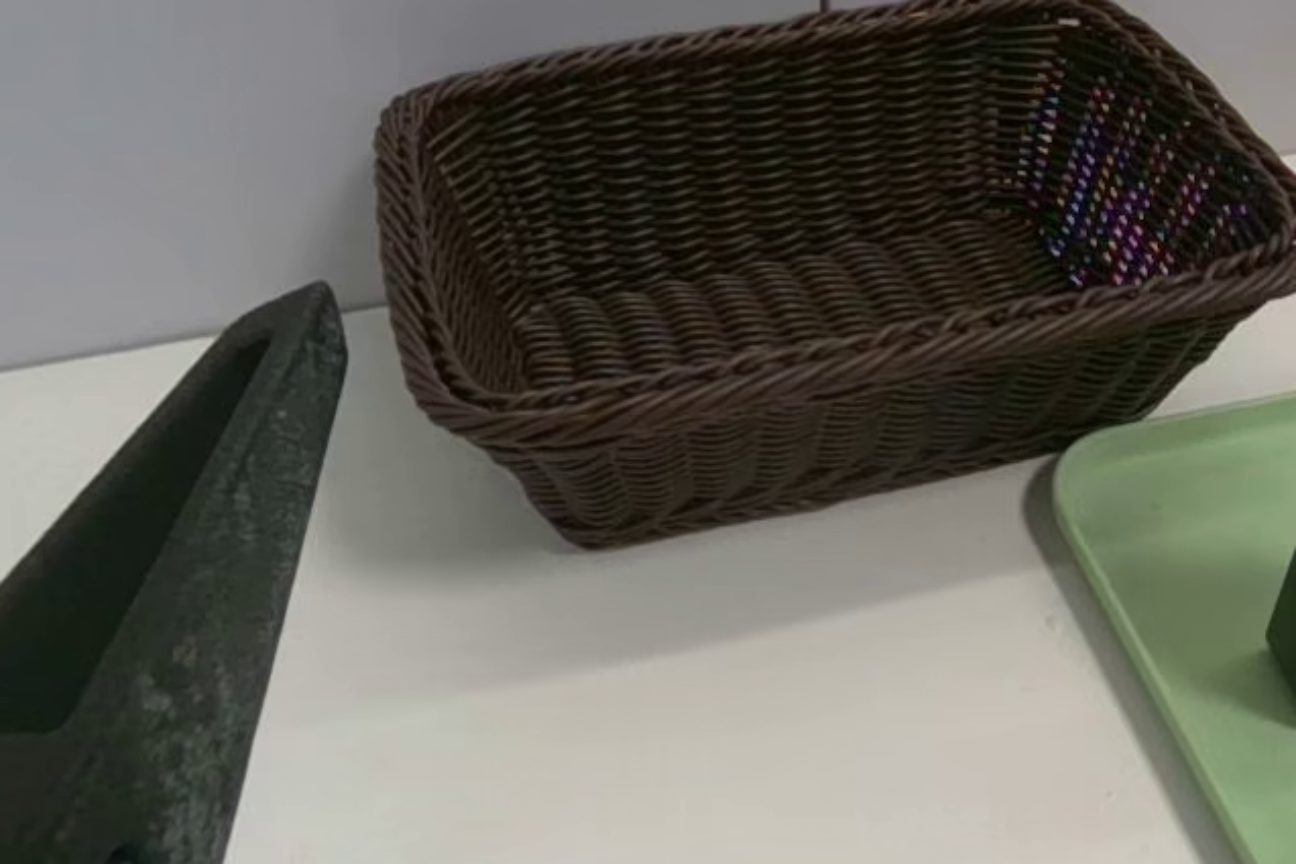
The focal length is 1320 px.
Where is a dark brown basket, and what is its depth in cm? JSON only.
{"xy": [812, 257], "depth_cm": 56.6}
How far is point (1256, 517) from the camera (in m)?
0.45
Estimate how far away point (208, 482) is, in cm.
9.2
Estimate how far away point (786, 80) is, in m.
0.52
